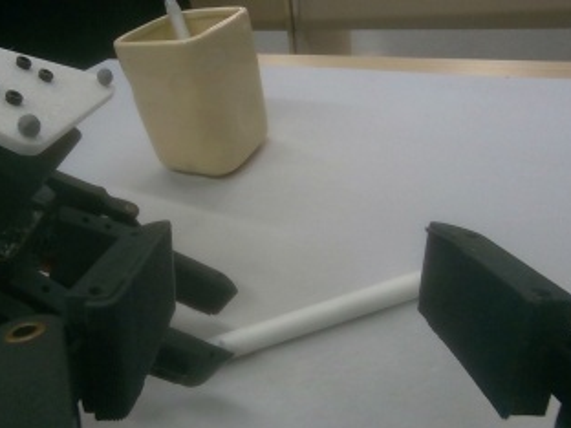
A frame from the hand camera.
A gripper closing on the cup at column 193, row 75 needs an opening of about ten centimetres.
The distance from the camera to the white plastic marker pen at column 180, row 17 is thirty-one centimetres.
